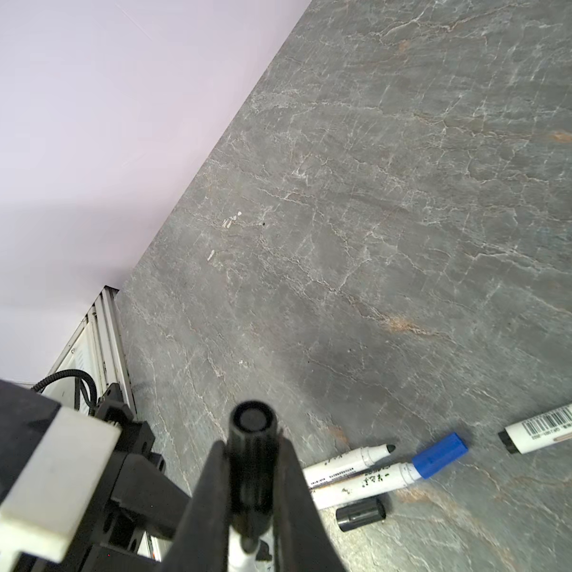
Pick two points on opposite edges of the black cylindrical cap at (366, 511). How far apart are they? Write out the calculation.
True span ≈ 3.6 cm
Edges: (337, 521), (383, 506)
Span in the image = √((383 - 337)² + (521 - 506)²) = 48 px
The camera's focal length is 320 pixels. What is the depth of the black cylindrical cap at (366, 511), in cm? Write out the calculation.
Depth = focal length × true span / span in the image = 320 × 3.6 / 48 = 24.0 cm
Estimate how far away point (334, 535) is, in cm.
24.8
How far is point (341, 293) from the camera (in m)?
0.306
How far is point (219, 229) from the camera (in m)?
0.465
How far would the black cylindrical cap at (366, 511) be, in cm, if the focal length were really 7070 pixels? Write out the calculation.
Depth = focal length × true span / span in the image = 7070 × 3.6 / 48 = 530.2 cm
